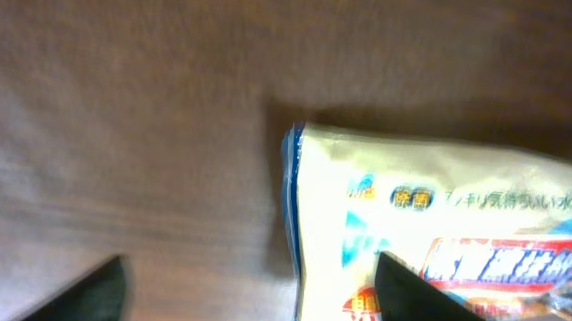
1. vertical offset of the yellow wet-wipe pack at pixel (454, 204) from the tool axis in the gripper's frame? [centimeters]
down: 2.1
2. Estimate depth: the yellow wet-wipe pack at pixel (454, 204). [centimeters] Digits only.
16.1
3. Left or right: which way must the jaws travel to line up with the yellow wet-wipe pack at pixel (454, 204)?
right
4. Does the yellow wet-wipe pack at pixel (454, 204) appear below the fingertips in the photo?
no
